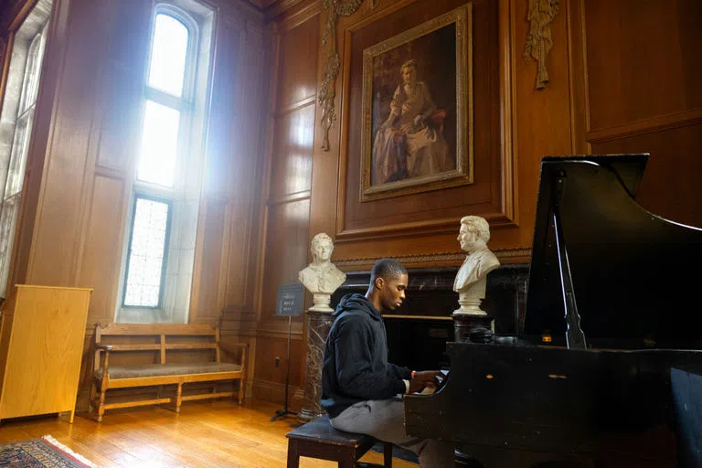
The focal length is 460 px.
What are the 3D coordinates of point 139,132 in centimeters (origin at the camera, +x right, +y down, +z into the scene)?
(-239, -114, 523)

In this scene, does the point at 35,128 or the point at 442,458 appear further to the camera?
the point at 35,128

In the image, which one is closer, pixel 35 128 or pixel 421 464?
pixel 421 464

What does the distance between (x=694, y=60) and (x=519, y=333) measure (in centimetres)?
224

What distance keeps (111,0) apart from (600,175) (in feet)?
18.0

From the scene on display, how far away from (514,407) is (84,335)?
13.1ft

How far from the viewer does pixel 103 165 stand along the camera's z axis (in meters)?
4.89

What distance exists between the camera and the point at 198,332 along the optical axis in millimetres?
5387

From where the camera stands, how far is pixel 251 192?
6.12 meters

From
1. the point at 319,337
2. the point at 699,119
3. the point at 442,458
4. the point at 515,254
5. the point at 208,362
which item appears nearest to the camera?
the point at 442,458

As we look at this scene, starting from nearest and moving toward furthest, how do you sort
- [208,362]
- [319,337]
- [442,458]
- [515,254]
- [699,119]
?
[442,458] < [699,119] < [515,254] < [319,337] < [208,362]

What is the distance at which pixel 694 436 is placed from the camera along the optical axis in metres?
1.44

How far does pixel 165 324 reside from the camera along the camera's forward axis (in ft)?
16.8

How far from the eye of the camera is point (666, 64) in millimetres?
3271

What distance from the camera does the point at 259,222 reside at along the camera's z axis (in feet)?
19.9

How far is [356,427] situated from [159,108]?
202 inches

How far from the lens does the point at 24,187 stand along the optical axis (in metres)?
4.96

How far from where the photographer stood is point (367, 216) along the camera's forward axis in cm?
489

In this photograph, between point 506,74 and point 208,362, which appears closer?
point 506,74

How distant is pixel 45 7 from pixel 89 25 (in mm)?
2148

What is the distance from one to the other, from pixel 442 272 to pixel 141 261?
3571mm

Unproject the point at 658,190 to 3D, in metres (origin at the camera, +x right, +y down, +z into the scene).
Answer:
(2.13, -0.30, 3.21)

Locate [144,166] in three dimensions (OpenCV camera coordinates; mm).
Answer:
(-2507, -817, 5633)
